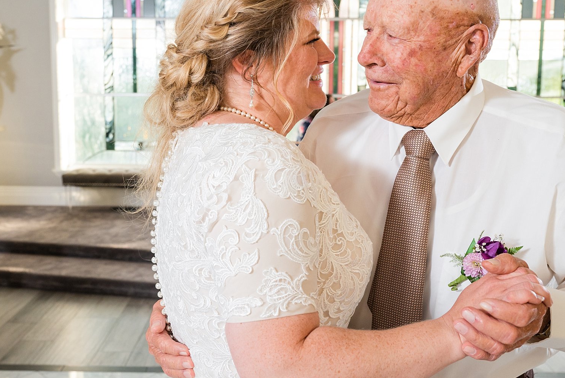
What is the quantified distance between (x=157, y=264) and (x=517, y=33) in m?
6.54

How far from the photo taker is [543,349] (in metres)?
1.53

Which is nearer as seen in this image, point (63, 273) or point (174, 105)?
point (174, 105)

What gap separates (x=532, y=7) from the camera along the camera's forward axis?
6868 millimetres

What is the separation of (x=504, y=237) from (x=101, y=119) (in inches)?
252

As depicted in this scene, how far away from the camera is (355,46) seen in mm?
6965

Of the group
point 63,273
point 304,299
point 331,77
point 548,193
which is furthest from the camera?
point 331,77

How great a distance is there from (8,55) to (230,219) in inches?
263

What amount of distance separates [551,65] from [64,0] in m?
5.55

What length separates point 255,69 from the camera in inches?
53.0

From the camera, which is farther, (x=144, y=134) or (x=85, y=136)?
(x=85, y=136)

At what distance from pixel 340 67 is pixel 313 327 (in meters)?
6.15

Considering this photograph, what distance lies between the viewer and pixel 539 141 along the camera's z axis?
146 centimetres

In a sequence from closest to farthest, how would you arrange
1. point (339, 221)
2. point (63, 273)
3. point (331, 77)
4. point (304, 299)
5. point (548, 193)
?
point (304, 299), point (339, 221), point (548, 193), point (63, 273), point (331, 77)

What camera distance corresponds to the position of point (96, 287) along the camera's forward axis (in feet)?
16.5

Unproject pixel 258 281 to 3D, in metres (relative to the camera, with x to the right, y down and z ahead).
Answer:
(-0.04, 0.15, 1.00)

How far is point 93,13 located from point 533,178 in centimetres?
644

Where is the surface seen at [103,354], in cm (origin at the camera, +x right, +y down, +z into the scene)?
(-112, 104, 386)

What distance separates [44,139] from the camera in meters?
6.98

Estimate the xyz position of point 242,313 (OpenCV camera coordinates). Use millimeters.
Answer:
(-65, 203, 1004)

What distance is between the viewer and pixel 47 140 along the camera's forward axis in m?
6.98

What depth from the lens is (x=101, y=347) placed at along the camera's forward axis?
3952 mm
